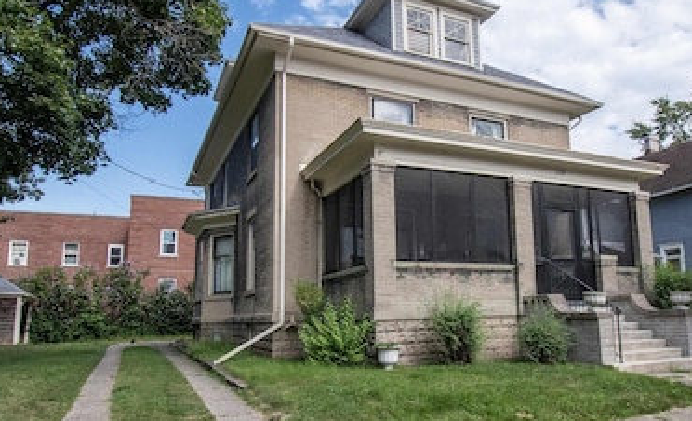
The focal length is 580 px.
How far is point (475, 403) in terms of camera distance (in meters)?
5.92

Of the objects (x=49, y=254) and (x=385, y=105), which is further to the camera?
(x=49, y=254)

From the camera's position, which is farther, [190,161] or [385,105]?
[190,161]

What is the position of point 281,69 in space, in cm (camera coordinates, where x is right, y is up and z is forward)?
(-135, 306, 1275)

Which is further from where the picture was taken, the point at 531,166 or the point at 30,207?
the point at 30,207

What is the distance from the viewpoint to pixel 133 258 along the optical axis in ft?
110

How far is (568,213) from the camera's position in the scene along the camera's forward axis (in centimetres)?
1166

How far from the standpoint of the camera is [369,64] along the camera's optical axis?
43.6 ft

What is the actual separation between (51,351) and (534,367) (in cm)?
1542

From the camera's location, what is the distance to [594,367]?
834cm

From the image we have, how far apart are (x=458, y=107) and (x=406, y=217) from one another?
16.8 feet

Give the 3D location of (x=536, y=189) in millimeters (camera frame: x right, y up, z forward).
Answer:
(3892, 434, 11368)

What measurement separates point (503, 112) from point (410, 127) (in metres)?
5.49

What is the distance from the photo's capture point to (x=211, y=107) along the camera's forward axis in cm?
2017

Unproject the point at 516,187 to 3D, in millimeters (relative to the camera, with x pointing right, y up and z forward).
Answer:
(3348, 455, 10984)

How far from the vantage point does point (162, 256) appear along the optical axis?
33909mm

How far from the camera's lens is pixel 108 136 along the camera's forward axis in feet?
50.5

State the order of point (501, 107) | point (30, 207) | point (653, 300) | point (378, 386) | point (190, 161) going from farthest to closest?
point (30, 207) → point (190, 161) → point (501, 107) → point (653, 300) → point (378, 386)

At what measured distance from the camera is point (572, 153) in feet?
37.6

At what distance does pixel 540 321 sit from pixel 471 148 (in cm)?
333

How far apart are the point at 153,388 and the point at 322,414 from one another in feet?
12.7

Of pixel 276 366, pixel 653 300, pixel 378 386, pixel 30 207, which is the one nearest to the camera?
pixel 378 386

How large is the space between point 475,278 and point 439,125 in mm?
4812
